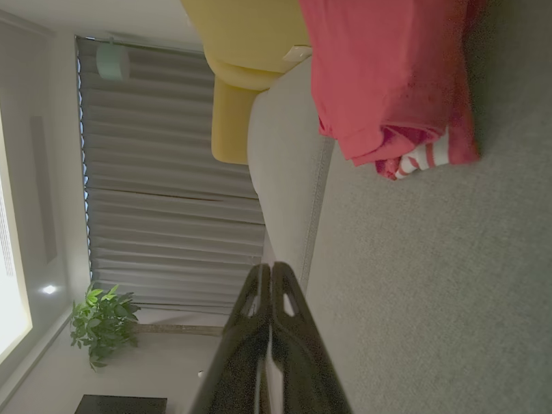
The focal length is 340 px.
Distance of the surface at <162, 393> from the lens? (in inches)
That's 113.5 in.

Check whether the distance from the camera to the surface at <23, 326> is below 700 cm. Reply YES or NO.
YES

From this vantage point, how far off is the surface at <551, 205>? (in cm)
Approximately 13.1 cm.

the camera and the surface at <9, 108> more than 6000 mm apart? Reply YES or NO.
NO

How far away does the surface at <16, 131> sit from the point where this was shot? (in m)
It's 2.929 m away.

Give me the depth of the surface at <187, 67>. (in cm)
The depth is 359.7 cm.

